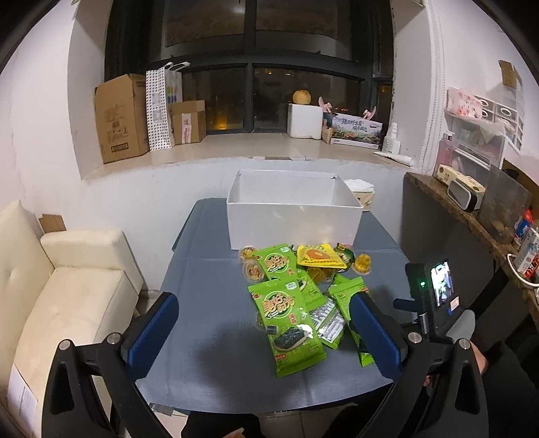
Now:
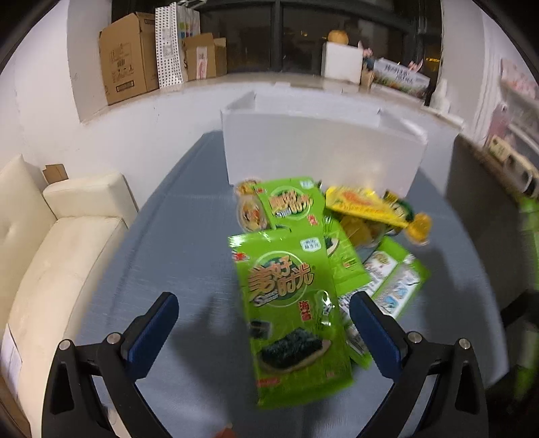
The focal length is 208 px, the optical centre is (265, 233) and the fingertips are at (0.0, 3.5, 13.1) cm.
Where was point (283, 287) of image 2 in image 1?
[280, 308]
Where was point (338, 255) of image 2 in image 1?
[307, 289]
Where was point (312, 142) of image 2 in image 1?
[286, 220]
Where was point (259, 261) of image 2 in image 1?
[266, 297]
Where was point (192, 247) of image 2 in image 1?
[218, 294]
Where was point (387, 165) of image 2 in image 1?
[337, 226]
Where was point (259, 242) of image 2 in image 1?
[264, 287]
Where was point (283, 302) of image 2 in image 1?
[281, 315]
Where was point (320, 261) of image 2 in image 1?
[297, 293]
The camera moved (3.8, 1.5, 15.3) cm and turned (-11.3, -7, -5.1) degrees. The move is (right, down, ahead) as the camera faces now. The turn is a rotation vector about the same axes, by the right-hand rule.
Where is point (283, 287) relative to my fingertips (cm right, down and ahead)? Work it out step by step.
Match in image 1: (280, 308)
Lens distortion: too large to triangulate
Depth by eye ≈ 14.6 cm
Right of the camera = (x − centre x) × depth / focal length = (283 − 265) × 14.6 / 208 = 1.3 cm
Down from the camera = (y − centre y) × depth / focal length = (287 − 233) × 14.6 / 208 = 3.8 cm
From the fingertips = (right, down, depth) − fingertips = (1.3, 3.8, 14.6) − (0.0, 3.5, 13.1) = (1.3, 0.3, 1.5) cm
Between the fingers? maybe
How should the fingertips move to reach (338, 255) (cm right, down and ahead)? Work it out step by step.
Match in image 1: (307, 289)
Lens distortion: small
Without the rotation = (307, 289) rotated by (11.3, 7, 5.1) degrees = (329, 252)
Parallax in x = 329 − 338 = -9 px, too small to triangulate
Depth by eye ≈ 18.1 cm
Right of the camera ≈ 6.7 cm
Down from the camera ≈ 2.1 cm
From the fingertips = (right, down, depth) − fingertips = (6.7, 2.1, 18.1) − (0.0, 3.5, 13.1) = (6.7, -1.4, 5.0) cm
Between the fingers? no
